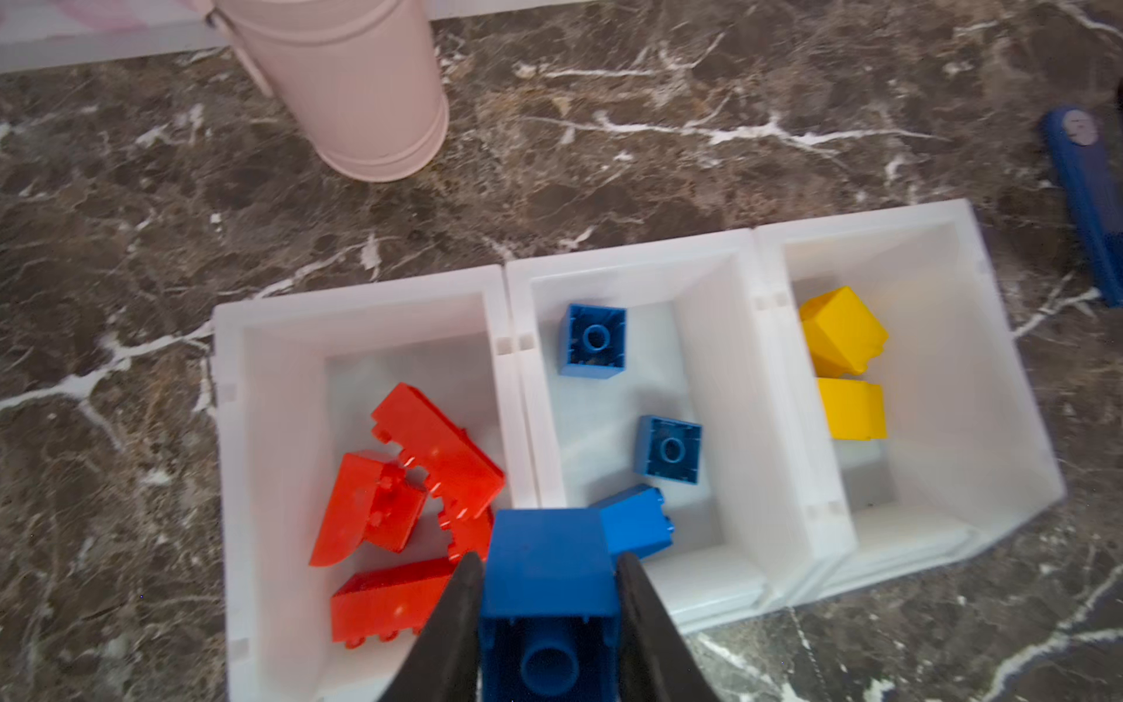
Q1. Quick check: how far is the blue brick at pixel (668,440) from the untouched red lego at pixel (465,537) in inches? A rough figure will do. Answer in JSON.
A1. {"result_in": 5}

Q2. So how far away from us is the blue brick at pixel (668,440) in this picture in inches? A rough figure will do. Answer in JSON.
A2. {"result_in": 9}

